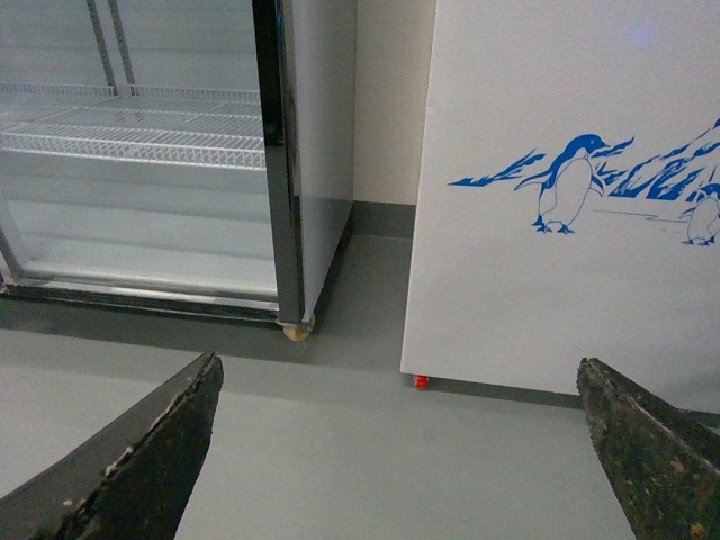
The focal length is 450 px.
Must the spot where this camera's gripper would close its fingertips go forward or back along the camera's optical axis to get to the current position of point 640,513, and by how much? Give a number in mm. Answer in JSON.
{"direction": "back", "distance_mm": 21}

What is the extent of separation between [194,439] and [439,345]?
615 millimetres

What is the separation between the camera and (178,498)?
83mm

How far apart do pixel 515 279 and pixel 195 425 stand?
557 millimetres

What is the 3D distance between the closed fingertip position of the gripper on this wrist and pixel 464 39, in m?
0.457

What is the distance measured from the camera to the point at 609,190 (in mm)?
510

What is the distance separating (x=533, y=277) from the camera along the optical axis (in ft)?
1.914

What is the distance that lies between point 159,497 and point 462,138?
501mm

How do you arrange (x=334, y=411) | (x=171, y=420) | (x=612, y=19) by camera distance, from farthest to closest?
(x=334, y=411), (x=612, y=19), (x=171, y=420)

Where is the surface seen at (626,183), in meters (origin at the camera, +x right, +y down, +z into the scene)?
(0.301, -0.104, 0.503)

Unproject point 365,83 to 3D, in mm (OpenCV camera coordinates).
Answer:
(12, -432, 1005)

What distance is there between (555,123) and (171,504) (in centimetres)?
51.8

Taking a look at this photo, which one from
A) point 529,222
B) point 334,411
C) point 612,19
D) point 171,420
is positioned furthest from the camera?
point 334,411

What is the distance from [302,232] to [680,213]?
0.485 metres

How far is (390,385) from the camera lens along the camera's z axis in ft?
2.563

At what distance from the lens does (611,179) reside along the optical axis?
507mm

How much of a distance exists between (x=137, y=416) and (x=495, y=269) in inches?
21.92

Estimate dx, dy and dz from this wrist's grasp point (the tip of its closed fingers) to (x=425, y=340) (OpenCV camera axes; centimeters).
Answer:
(9.0, 7.4, 57.1)

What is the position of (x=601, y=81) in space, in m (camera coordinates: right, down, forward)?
(0.249, -0.201, 0.459)

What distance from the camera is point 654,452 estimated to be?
0.253ft

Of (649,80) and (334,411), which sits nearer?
(649,80)

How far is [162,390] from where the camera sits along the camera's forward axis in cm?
8.3

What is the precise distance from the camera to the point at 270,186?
2.005 feet

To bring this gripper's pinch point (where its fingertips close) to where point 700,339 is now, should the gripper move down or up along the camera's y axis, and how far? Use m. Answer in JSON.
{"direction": "down", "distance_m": 0.061}

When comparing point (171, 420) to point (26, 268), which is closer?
point (171, 420)

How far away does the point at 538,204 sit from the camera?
1.754 ft
